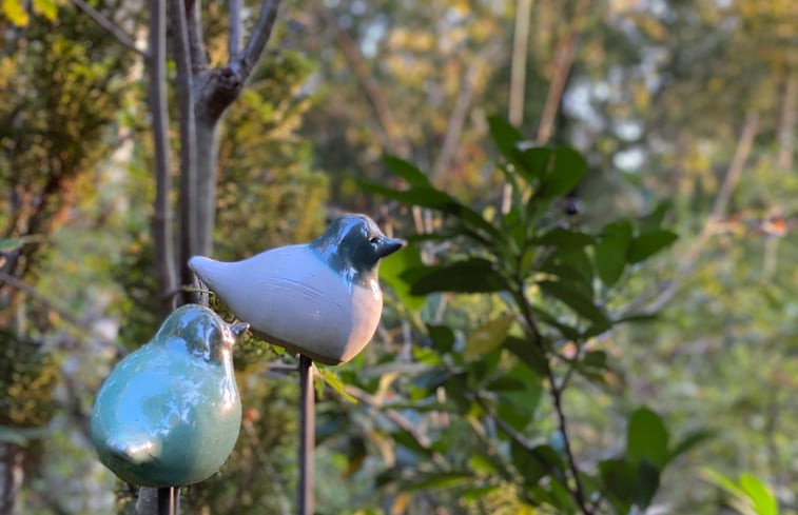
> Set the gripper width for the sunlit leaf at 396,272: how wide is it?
33 millimeters
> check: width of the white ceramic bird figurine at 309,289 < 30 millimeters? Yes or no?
no
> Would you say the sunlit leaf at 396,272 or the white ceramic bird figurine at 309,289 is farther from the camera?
the sunlit leaf
